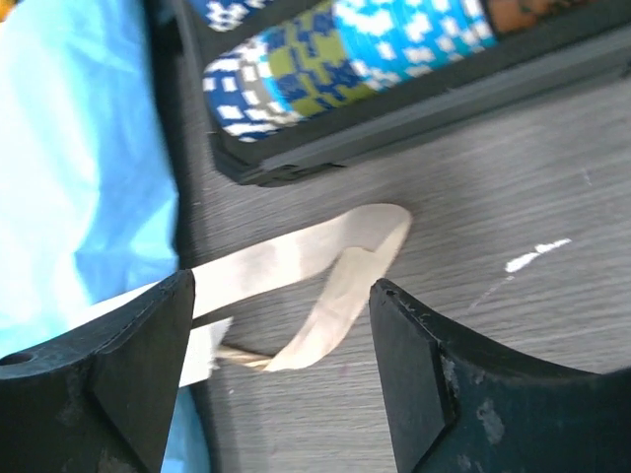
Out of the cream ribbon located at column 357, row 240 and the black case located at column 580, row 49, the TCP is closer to the cream ribbon.
